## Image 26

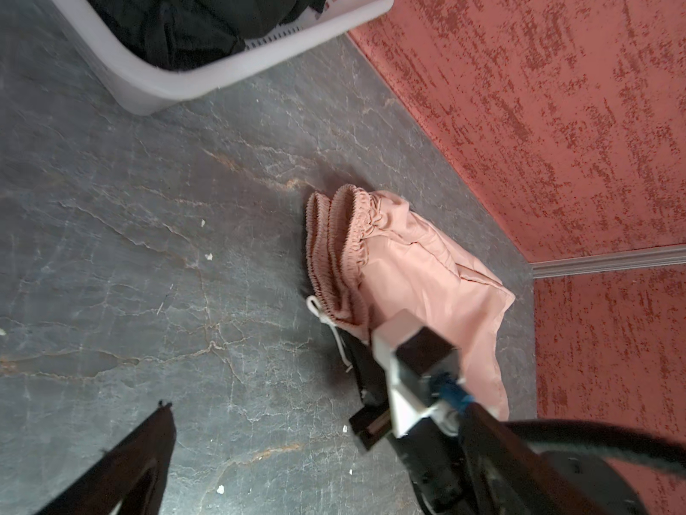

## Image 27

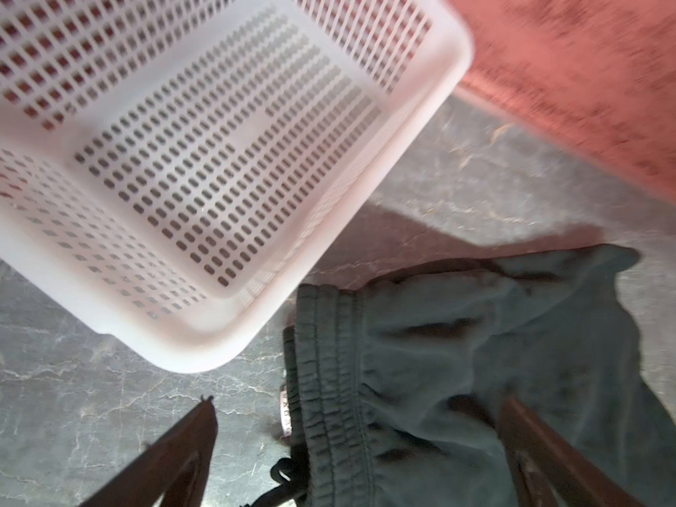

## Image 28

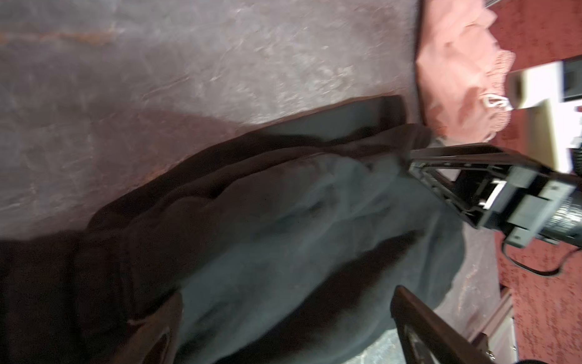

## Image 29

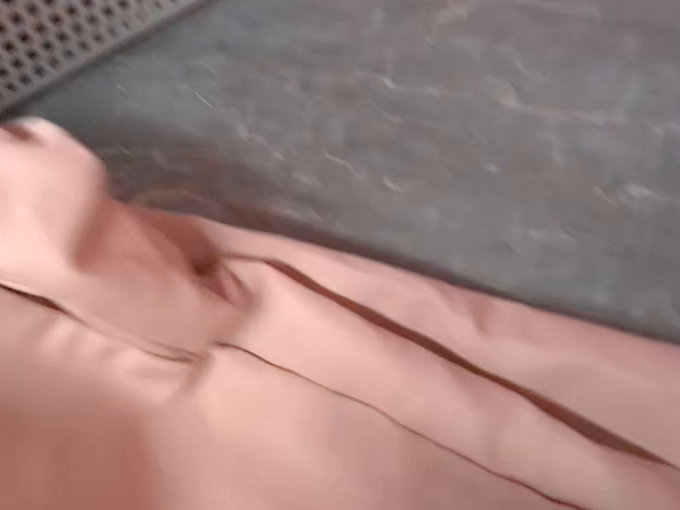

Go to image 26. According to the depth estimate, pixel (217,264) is 258 millimeters from the camera.
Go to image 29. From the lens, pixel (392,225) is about 295 millimeters away.
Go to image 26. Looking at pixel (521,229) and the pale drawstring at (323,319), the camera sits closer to the pale drawstring at (323,319).
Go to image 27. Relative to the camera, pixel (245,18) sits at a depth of 321 millimeters.
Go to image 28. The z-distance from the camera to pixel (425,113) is 373 millimeters.
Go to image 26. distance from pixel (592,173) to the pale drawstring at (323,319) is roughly 636 millimeters
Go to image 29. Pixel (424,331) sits 233 millimeters from the camera.
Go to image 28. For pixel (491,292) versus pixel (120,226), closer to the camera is pixel (120,226).
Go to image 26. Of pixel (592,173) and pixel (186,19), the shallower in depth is pixel (186,19).
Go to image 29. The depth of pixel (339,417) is 218 millimeters.
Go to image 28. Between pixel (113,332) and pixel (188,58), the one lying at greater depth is pixel (188,58).
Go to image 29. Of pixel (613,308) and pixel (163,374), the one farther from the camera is pixel (613,308).
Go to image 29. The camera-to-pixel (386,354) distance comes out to 223 millimeters.
